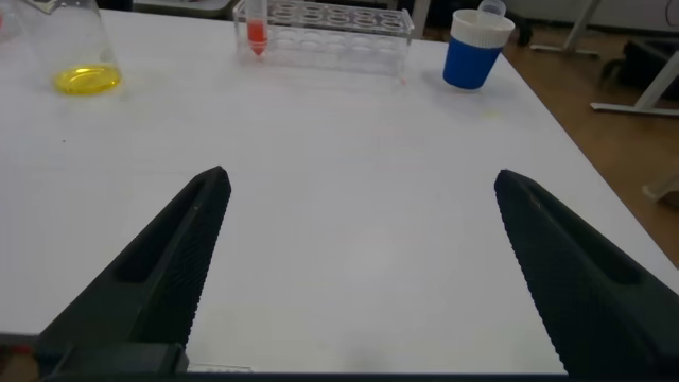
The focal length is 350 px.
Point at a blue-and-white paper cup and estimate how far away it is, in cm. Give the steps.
Pixel: (477, 41)
Endpoints: (465, 88), (482, 24)
Apparent size = √((482 − 465)² + (88 − 24)²) = 66 px
Real size ≈ 8.5 cm
Depth = focal length × real size / apparent size = 350 × 8.5 / 66 = 45.1 cm
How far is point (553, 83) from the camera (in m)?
2.294
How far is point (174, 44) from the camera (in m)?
0.533
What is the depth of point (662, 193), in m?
1.450
